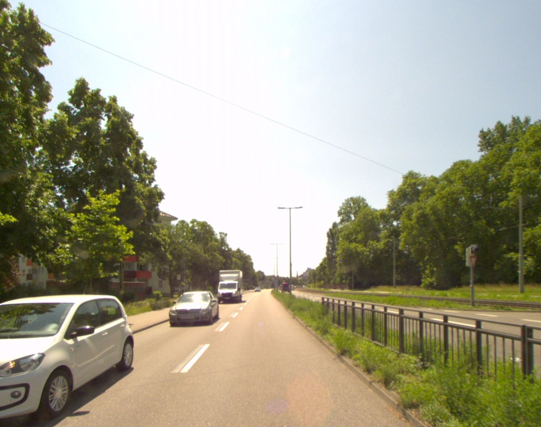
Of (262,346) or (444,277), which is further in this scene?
(444,277)

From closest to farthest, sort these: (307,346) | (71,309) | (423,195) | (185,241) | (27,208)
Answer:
(71,309), (307,346), (27,208), (185,241), (423,195)

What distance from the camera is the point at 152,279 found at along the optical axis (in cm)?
5774

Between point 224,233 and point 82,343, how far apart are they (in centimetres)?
7124

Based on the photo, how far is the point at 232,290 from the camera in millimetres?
32243

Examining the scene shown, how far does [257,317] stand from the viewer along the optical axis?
58.7ft

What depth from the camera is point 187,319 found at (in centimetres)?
1342

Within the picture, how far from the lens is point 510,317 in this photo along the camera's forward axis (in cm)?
1577

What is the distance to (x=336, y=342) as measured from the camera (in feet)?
26.7

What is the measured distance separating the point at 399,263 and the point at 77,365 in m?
76.3

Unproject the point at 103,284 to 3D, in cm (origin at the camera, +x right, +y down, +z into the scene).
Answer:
(-1181, 494, 2319)

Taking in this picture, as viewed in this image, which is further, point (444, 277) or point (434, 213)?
point (434, 213)

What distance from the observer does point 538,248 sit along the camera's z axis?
1758 inches

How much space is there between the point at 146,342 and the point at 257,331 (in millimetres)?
3820

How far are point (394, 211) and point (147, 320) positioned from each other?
240 ft

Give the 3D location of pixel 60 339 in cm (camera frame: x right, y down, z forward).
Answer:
(-279, 163, 420)

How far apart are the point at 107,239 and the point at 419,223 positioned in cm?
5250

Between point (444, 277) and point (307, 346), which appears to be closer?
point (307, 346)

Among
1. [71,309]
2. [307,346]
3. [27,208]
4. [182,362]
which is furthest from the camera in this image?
[27,208]

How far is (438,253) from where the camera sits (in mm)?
56023

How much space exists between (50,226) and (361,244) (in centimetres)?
7232

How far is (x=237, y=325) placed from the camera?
45.7ft

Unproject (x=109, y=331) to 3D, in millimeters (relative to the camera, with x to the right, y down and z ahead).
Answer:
(-2782, 1986, 5524)
